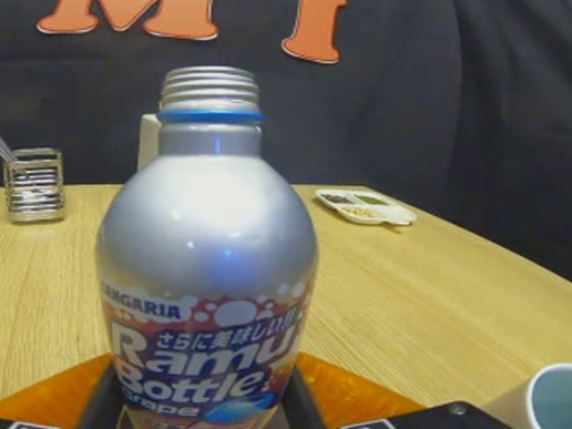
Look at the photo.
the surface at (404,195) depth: 35.3 in
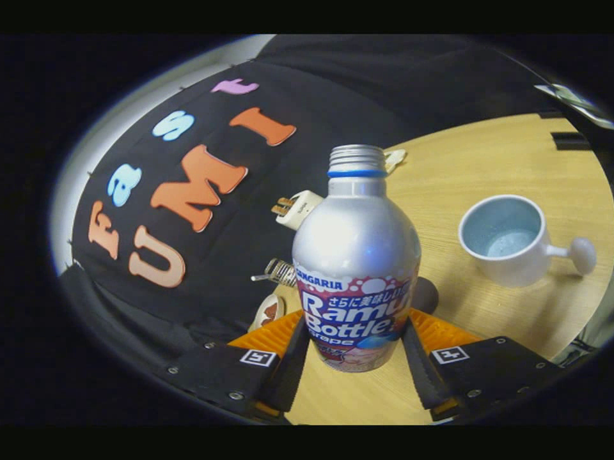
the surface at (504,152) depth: 7.1 in
